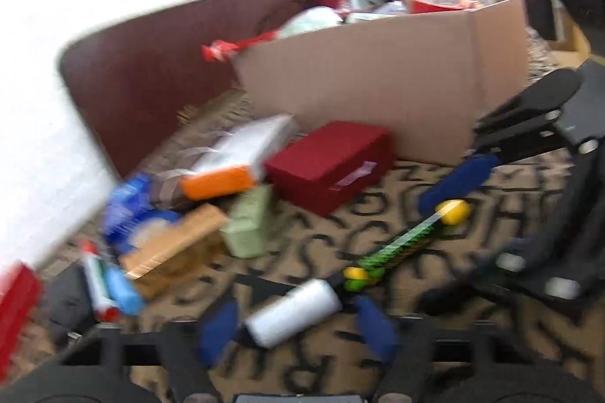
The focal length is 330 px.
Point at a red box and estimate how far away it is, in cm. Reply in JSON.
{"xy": [364, 149], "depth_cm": 22.5}
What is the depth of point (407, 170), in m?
0.239
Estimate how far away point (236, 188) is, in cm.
25.2
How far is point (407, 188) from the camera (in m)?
0.221
